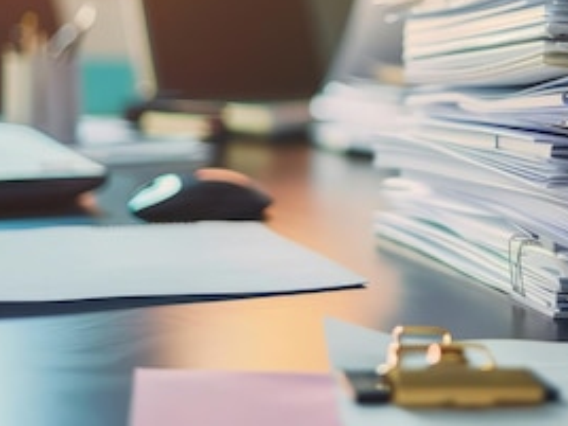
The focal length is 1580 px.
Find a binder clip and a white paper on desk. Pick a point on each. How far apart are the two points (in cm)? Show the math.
Binder clip: pixel (446, 376), depth ≈ 59.2 cm
White paper on desk: pixel (60, 265), depth ≈ 79.0 cm
Offset across the image ≈ 18.9 cm
Depth offset = 79.0 − 59.2 = 19.8 cm
Straight-line distance = √(offset across the image² + depth offset²) = √(18.9² + 19.8²) = 27.4 cm
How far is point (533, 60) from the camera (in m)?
0.741
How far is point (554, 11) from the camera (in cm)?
72.4
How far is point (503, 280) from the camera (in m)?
0.759
